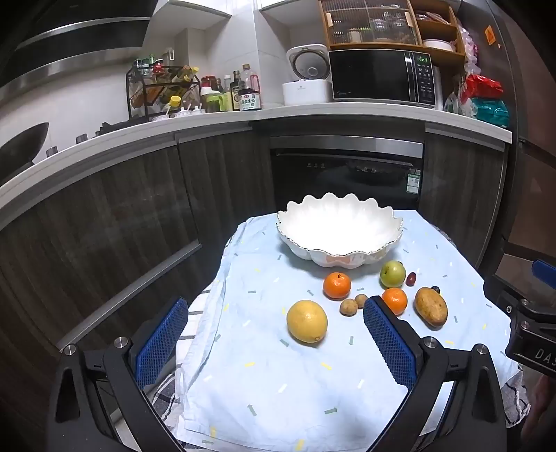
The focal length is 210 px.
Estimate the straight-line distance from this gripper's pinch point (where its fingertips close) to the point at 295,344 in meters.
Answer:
0.18

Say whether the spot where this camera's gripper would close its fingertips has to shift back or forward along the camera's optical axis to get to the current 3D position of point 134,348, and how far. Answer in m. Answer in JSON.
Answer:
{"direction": "back", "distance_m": 0.069}

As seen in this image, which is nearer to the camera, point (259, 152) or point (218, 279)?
point (218, 279)

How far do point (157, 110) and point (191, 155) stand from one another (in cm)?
61.0

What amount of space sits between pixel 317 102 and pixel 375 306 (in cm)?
100.7

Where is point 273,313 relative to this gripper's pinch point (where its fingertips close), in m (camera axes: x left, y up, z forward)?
(0.003, -0.087, 0.192)

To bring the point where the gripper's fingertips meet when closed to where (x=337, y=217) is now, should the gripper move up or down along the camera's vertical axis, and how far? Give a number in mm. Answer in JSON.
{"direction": "up", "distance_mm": 85}

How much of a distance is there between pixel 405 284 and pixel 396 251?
4.46 inches

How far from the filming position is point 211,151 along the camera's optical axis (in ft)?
2.08

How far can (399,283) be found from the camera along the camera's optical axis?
32.0 cm

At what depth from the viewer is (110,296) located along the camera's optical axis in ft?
1.38

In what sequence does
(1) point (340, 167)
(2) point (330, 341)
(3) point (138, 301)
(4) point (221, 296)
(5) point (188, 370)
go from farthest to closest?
(1) point (340, 167) → (3) point (138, 301) → (4) point (221, 296) → (2) point (330, 341) → (5) point (188, 370)

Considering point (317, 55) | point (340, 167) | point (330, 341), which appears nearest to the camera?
point (330, 341)

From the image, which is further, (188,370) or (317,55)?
(317,55)

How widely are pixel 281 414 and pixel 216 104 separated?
1068 millimetres

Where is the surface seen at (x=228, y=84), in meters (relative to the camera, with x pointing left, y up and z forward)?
(0.230, 0.748, 0.843)

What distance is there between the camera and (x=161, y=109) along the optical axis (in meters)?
0.86

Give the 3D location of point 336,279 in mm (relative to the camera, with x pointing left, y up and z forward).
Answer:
(-99, -69, 332)

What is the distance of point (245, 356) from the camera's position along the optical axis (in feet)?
0.83

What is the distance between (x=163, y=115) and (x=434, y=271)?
3.467 feet

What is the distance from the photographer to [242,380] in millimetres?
221

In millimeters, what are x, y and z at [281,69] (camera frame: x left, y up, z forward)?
(-33, 936, 933)

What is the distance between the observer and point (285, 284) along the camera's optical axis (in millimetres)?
380

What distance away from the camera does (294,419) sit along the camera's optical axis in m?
0.17

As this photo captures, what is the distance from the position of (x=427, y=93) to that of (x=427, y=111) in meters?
0.25

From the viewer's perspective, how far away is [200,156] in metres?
0.60

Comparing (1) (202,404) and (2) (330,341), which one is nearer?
(1) (202,404)
